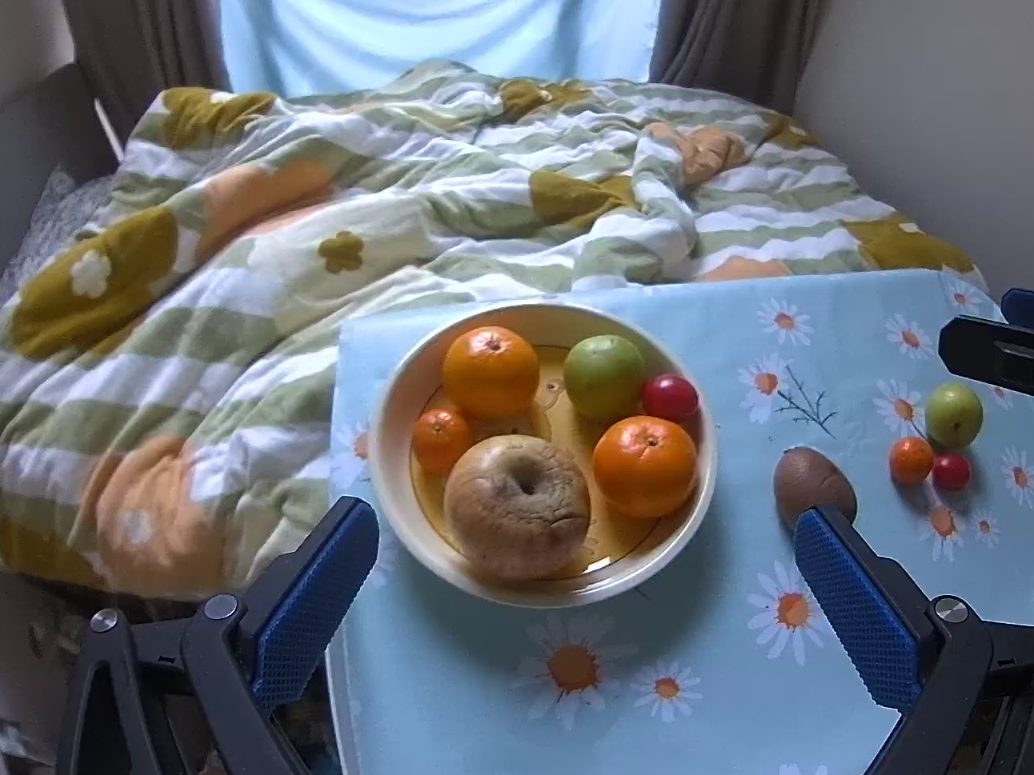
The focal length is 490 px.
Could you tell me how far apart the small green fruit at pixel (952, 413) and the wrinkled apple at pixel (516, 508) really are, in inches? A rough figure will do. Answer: 13 inches
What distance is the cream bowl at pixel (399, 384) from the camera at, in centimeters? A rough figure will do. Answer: 28 centimeters
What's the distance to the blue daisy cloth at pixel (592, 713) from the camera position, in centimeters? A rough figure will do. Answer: 20 centimeters
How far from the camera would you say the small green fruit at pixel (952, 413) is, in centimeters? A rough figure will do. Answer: 30 centimeters
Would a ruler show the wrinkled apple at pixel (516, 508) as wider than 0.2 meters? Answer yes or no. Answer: No
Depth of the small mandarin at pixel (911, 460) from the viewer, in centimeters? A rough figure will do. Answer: 29 centimeters
